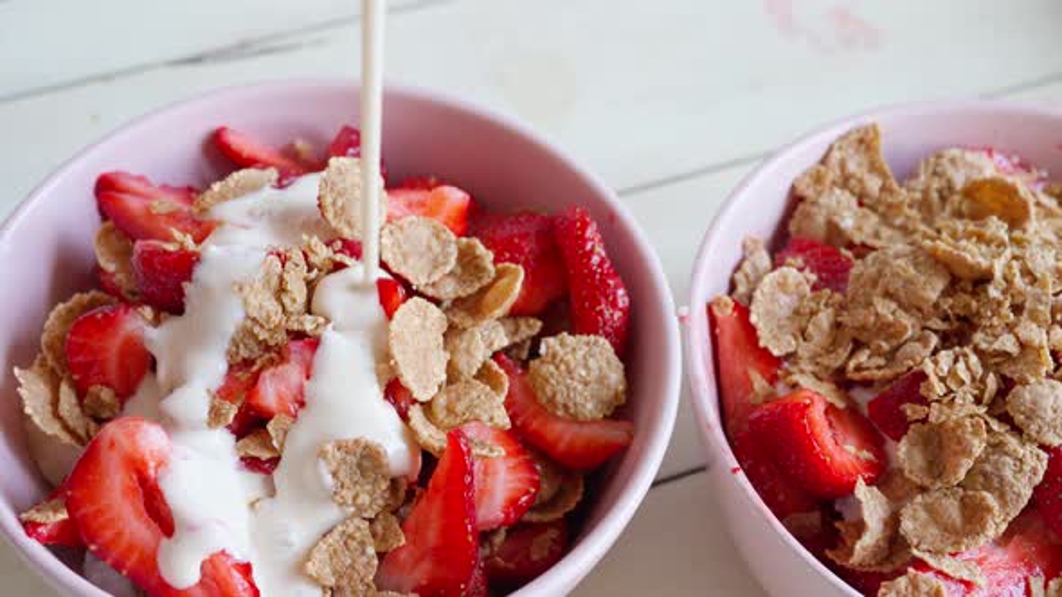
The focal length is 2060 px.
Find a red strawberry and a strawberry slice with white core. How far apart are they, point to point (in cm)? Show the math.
Red strawberry: at (593, 279), depth ~ 42.4 cm
Strawberry slice with white core: at (558, 428), depth ~ 41.6 cm
Difference in the image plane ~ 3.1 cm
Depth difference = 42.4 - 41.6 = 0.8 cm
Distance = sqrt(difference in the image plane**2 + depth difference**2) = sqrt(3.1**2 + 0.8**2) = 3.2 cm
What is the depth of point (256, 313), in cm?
39.9
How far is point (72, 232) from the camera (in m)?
0.43
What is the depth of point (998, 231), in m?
0.44
